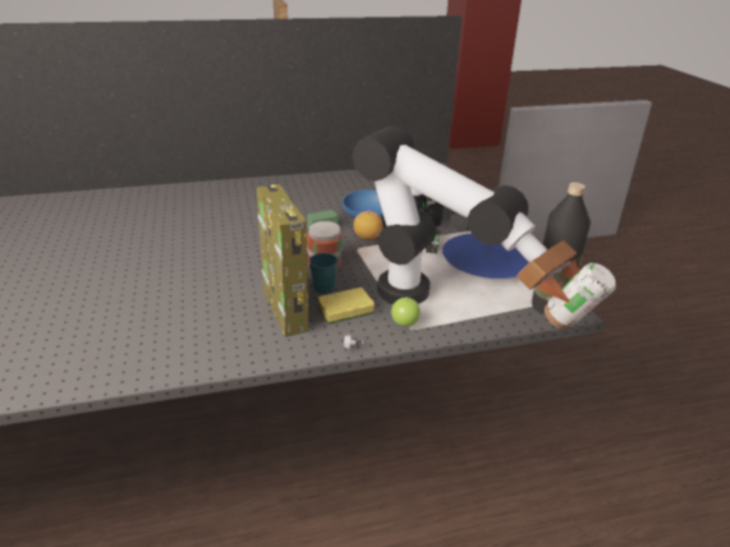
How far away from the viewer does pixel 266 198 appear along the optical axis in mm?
1216

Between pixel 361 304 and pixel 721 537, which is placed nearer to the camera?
pixel 361 304

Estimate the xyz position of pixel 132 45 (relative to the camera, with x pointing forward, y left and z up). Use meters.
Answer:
(1.666, 0.685, 0.671)

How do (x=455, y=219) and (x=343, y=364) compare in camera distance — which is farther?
(x=455, y=219)

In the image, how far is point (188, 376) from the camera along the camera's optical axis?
3.807ft

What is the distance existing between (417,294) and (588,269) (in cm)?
39.4

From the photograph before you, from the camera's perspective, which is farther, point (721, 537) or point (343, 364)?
point (721, 537)

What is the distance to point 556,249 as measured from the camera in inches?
46.98

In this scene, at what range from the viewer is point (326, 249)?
4.757ft

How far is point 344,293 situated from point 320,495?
0.66 m

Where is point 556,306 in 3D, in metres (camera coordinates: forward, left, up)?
(1.180, -0.384, -0.064)

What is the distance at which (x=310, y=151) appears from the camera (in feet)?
6.52

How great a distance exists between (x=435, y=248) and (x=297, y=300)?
0.49 m

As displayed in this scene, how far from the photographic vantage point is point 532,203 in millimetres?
2793

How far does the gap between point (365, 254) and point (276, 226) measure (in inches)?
18.03

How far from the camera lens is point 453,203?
122.9 centimetres

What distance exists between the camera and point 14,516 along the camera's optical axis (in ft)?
5.22
